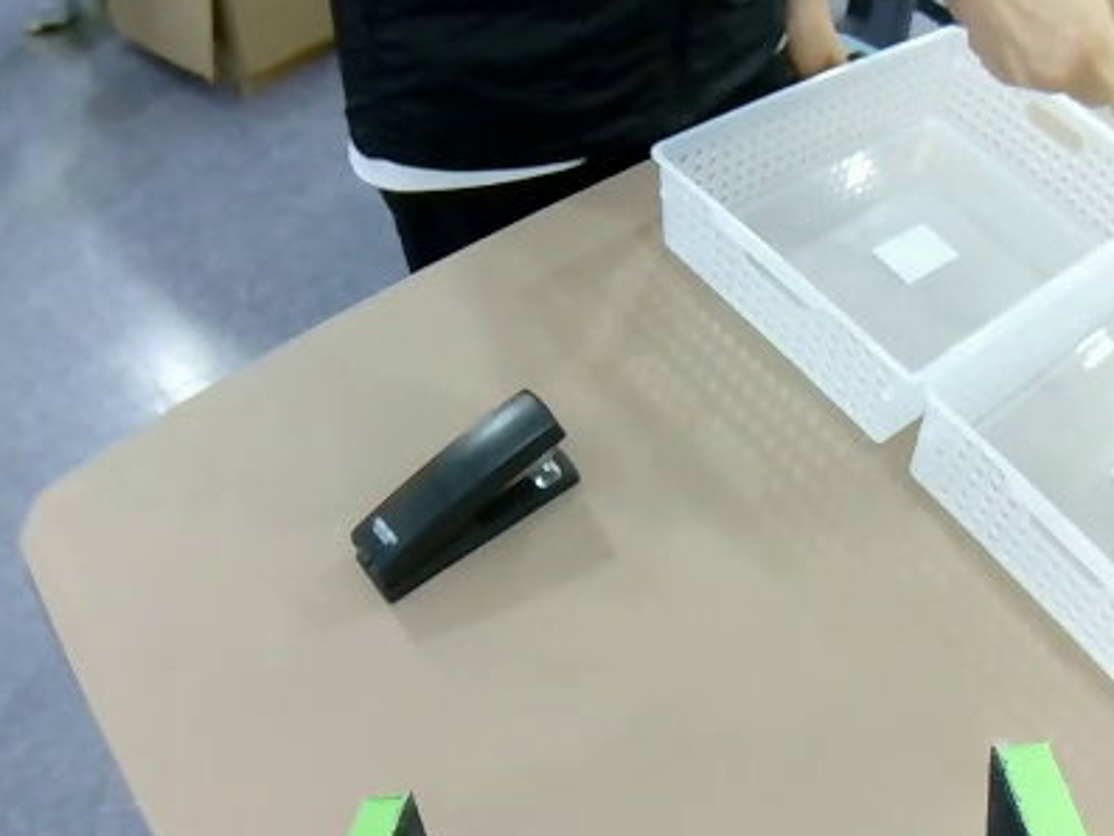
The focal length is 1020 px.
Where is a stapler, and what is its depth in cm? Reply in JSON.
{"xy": [464, 497], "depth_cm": 47.4}
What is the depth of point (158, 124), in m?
2.07
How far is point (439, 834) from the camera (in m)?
0.44
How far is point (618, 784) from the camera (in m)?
0.45
